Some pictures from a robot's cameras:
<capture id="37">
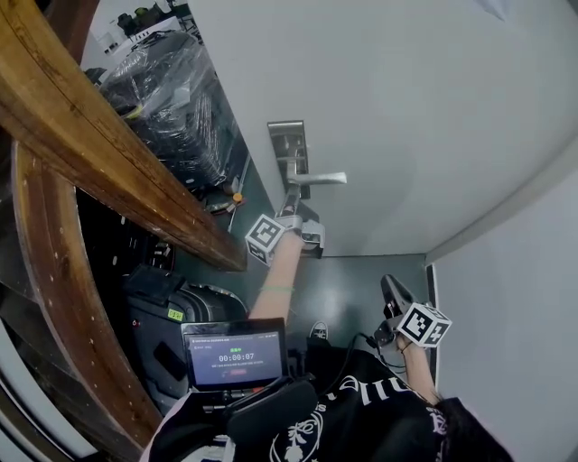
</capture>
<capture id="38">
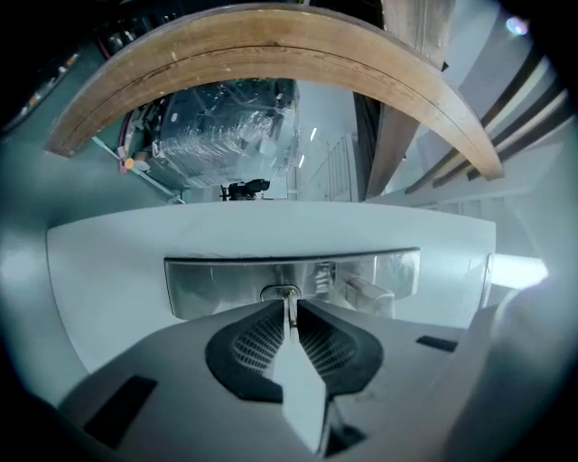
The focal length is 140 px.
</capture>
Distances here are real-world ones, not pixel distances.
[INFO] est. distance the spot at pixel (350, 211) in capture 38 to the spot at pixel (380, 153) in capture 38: 94.3 cm
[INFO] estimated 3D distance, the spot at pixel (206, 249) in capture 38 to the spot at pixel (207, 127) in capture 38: 77.5 cm
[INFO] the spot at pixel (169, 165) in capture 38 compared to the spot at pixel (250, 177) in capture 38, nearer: The spot at pixel (169, 165) in capture 38
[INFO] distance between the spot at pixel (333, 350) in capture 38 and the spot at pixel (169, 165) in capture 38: 111.3 cm
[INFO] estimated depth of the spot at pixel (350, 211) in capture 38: 11.9 cm
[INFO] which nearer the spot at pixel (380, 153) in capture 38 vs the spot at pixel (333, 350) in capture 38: The spot at pixel (333, 350) in capture 38
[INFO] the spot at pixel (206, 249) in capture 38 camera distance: 10.4 cm
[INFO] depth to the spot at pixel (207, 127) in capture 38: 53.2 cm
